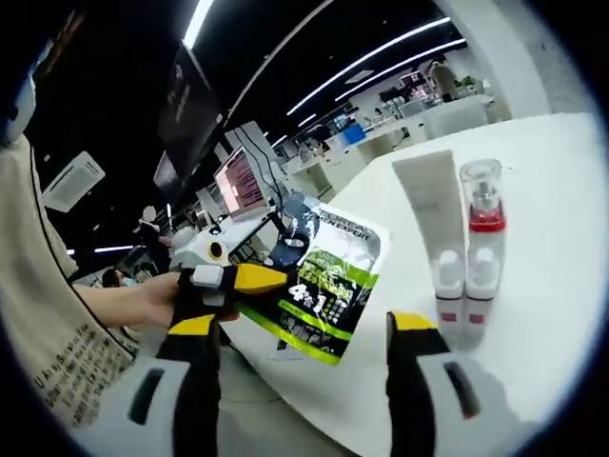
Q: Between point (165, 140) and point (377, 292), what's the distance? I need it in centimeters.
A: The actual distance between point (165, 140) and point (377, 292) is close to 103cm.
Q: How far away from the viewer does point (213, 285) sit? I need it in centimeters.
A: Point (213, 285) lies at roughly 18cm from the camera.
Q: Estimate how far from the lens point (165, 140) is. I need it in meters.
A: The distance from the camera to point (165, 140) is 0.73m.
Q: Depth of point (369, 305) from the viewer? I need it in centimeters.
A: Looking through the camera, point (369, 305) is about 27cm away.
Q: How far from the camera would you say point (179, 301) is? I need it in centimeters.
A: Along the camera's viewing axis, point (179, 301) is 20cm out.
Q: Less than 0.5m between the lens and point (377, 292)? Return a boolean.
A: true
